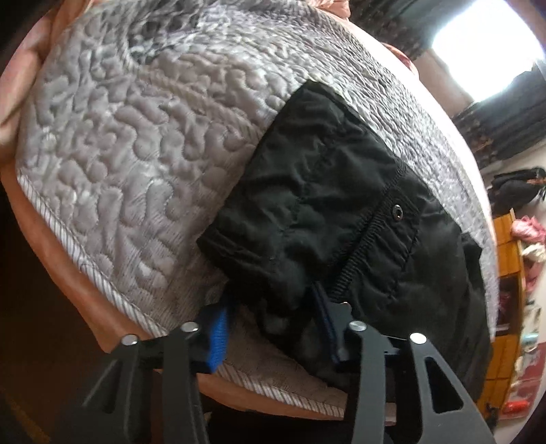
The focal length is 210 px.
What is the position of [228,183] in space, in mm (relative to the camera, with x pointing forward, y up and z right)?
(136, 32, -30)

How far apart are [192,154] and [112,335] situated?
135mm

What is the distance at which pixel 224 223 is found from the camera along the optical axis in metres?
0.098

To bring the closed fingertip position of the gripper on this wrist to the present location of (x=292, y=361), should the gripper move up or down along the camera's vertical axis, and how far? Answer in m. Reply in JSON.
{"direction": "down", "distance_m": 0.056}

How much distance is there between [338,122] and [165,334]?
6.93 inches

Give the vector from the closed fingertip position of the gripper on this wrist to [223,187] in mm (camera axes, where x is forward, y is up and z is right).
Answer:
(4, 64, -33)

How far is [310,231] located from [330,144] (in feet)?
0.196

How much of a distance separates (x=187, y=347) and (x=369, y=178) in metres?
0.137

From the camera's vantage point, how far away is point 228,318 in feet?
0.305

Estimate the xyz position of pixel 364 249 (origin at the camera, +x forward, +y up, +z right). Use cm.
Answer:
(11.9, -1.1, 5.6)

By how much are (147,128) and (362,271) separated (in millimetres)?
180

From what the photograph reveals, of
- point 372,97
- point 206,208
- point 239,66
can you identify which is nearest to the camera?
point 206,208

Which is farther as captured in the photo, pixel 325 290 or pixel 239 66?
pixel 239 66

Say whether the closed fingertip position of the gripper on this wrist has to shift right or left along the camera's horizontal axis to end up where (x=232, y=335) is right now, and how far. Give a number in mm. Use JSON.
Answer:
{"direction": "left", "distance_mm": 25}

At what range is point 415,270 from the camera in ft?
0.408

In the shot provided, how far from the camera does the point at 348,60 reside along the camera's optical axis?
0.890ft

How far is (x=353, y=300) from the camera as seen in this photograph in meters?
0.111

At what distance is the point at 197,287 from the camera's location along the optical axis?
4.52 inches

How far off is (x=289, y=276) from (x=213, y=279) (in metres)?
0.048

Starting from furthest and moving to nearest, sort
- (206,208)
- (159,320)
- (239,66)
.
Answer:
(239,66) → (206,208) → (159,320)

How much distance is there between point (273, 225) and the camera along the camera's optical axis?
10.3cm

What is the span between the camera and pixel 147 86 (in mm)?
127

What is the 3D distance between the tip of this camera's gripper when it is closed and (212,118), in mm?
134

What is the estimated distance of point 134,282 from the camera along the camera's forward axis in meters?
0.100

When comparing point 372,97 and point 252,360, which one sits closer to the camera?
point 252,360

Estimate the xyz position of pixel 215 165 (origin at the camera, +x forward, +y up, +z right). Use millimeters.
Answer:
(136, 46, -39)
